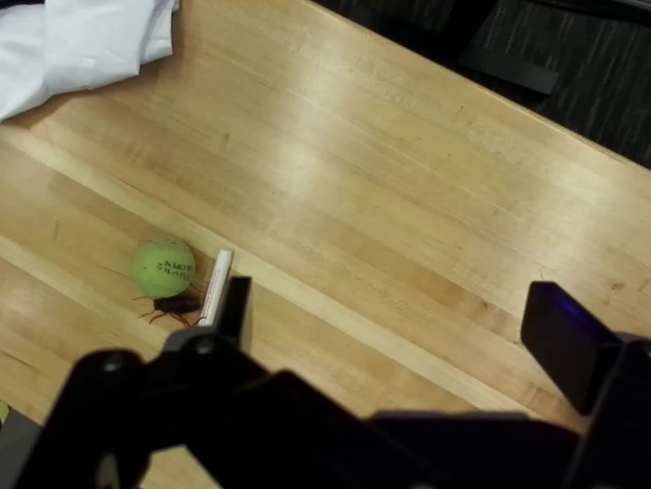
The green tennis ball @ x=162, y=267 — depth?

I'd say 19.5 in.

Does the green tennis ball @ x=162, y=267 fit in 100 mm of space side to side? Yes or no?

Yes

